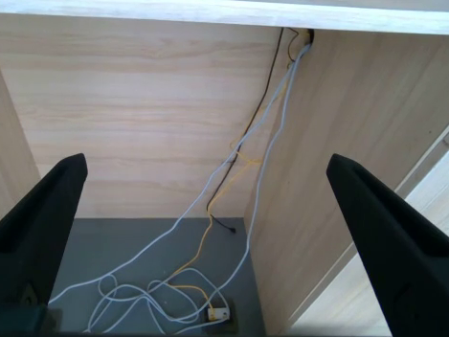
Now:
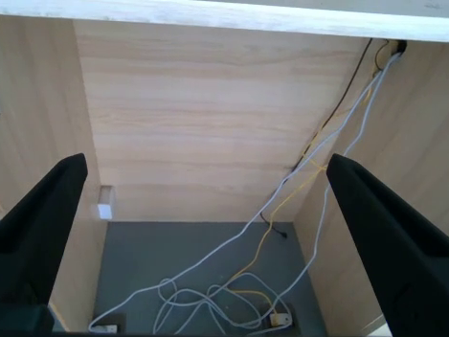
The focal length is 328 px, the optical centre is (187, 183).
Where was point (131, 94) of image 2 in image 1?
[53, 89]
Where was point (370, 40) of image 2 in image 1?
[282, 32]
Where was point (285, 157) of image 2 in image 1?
[222, 151]
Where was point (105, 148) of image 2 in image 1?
[39, 143]
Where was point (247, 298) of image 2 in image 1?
[186, 292]
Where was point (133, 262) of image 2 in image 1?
[77, 257]
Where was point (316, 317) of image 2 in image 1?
[255, 312]
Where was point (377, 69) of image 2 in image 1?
[290, 60]
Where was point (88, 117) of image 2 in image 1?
[13, 112]
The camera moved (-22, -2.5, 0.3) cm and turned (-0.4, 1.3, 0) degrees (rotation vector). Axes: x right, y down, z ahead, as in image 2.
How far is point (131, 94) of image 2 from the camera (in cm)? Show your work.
Same point in image 1: (53, 89)
Lens distortion: small
Corrected for the turn = (53, 89) rotated by (0.4, -1.3, 0) degrees = (44, 86)
Parallax in x = 44 - 131 = -87 px
Pixels from centre = 44 - 187 = -143 px
Depth = (focal length × move right - pixels from centre × move ahead) / parallax = (328 × (-22) - (-143) × 0.3) / (-87) = (-7216 - (-42.9)) / (-87) = -7173.1 / (-87) = 82.4 cm
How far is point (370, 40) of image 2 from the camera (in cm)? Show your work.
Same point in image 1: (282, 32)
Lens distortion: small
Corrected for the turn = (282, 32) rotated by (0.4, -1.3, 0) degrees = (274, 30)
Parallax in x = 274 - 370 = -96 px
Pixels from centre = 274 - 187 = 87 px
Depth = (focal length × move right - pixels from centre × move ahead) / parallax = (328 × (-22) - 87 × 0.3) / (-96) = (-7216 - 26.1) / (-96) = -7242.1 / (-96) = 75.4 cm
